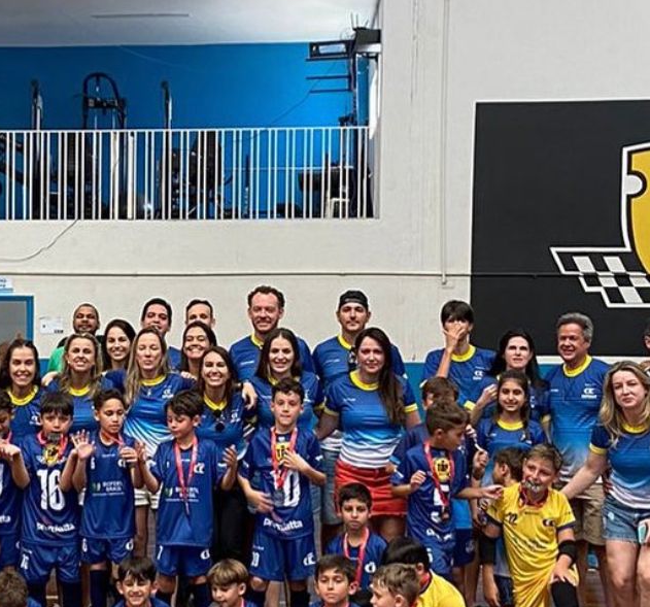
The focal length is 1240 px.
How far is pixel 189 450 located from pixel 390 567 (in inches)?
60.6

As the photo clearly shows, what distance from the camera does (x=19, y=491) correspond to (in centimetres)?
667

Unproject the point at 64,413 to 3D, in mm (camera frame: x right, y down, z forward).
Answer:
(-1385, 586, 6526)

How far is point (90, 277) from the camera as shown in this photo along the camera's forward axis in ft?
41.4

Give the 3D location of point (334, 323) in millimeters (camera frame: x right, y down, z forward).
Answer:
(86, 196, 12438)

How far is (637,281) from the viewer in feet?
39.9

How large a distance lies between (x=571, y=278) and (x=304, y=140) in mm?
3903

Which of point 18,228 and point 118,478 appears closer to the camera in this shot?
point 118,478

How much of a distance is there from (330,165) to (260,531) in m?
6.90

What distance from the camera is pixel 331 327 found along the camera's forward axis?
1243cm

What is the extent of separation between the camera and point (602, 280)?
12.2 m

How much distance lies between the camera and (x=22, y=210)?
1322 centimetres

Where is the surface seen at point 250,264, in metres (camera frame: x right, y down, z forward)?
(-0.75, -0.39, 12.50)

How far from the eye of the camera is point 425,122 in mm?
12168

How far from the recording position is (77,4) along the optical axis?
46.1 ft

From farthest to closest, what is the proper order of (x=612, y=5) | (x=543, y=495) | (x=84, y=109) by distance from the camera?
(x=84, y=109) > (x=612, y=5) > (x=543, y=495)

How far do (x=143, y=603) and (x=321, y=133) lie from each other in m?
9.47

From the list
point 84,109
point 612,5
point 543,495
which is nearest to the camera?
point 543,495

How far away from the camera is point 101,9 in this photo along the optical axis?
1431 cm

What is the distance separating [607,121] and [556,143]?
0.51 meters

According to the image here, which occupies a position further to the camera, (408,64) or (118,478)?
(408,64)

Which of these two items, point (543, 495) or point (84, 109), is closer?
point (543, 495)

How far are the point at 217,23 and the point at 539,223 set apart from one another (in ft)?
16.9
